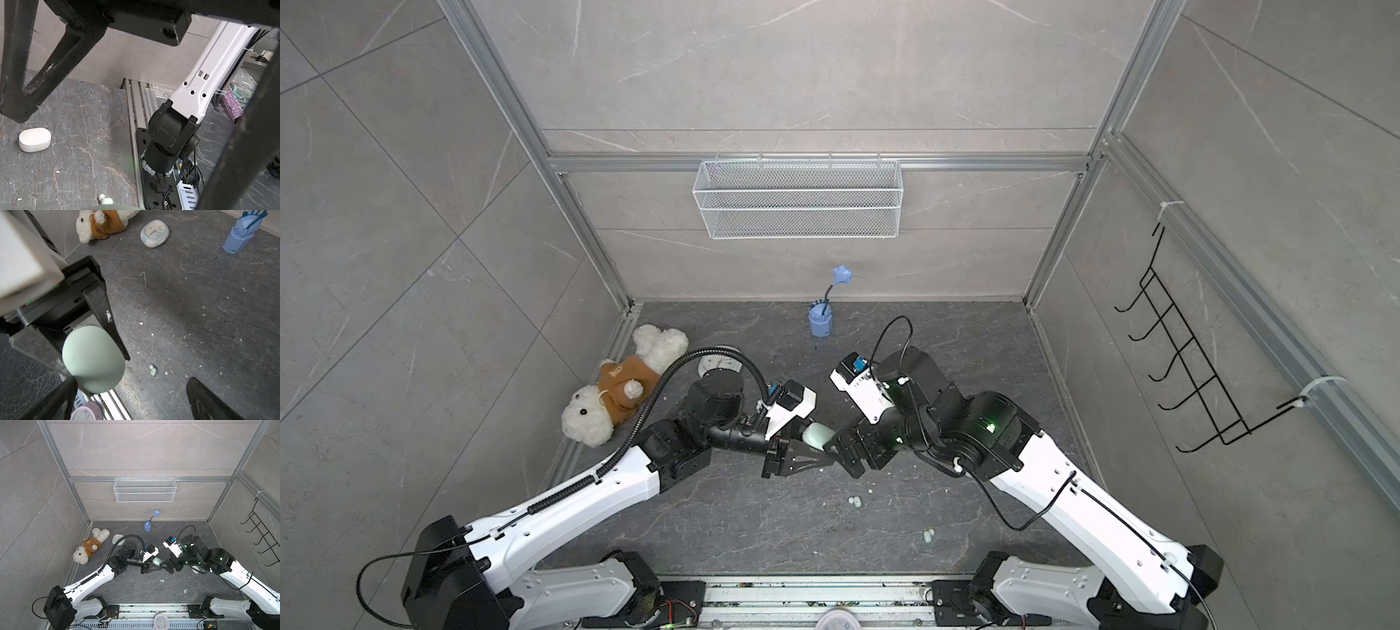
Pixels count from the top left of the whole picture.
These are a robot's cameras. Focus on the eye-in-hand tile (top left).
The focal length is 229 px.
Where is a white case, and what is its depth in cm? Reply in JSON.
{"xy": [34, 139], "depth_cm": 43.6}
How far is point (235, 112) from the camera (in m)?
0.693
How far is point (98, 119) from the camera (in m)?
0.559
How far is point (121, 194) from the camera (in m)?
0.426
